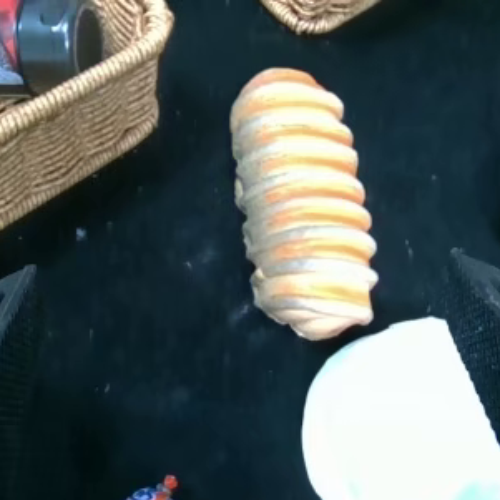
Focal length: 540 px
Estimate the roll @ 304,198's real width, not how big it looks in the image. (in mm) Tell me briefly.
59 millimetres wide.

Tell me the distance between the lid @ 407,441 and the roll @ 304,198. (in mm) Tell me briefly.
About 121 millimetres, straight-line.

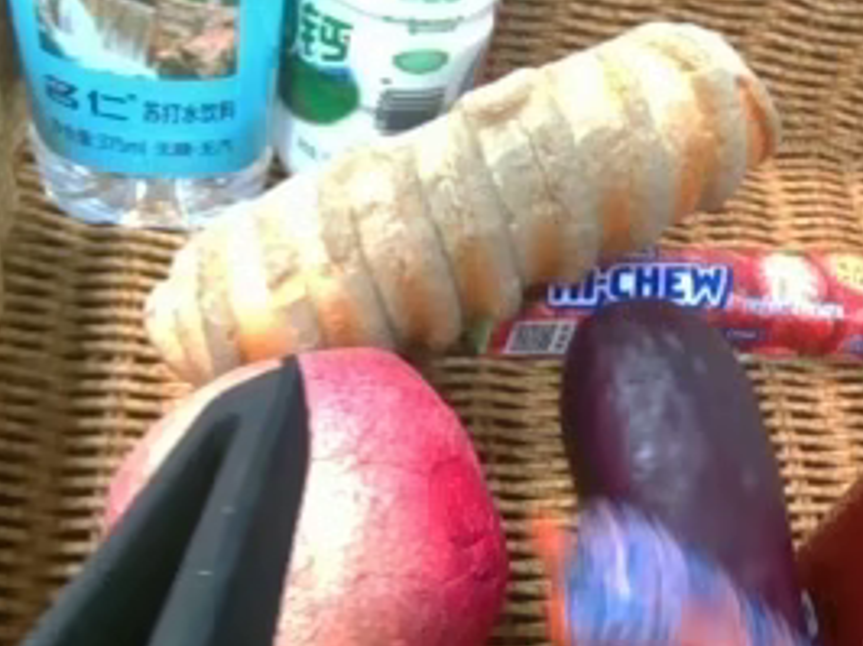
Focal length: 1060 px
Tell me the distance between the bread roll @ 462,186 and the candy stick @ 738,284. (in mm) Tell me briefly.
About 98 millimetres, straight-line.

